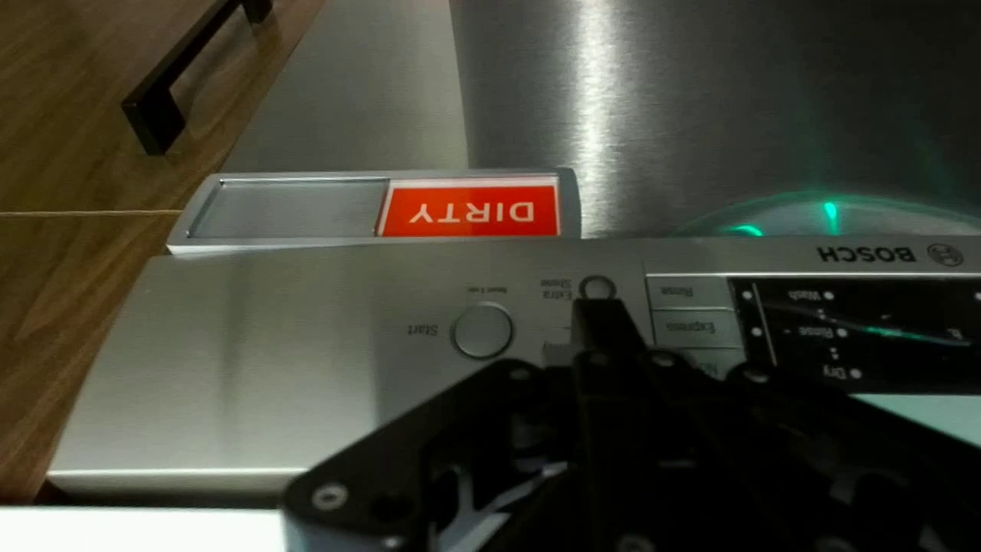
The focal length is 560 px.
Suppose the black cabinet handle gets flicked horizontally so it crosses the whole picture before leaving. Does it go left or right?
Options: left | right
right
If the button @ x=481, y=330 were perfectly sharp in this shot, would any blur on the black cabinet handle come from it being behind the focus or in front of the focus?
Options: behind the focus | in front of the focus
behind the focus
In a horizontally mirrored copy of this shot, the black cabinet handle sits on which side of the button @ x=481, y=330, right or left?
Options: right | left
right
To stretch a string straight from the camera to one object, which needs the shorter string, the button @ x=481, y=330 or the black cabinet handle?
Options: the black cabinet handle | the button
the button
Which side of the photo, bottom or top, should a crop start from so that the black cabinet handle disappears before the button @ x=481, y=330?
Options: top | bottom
top
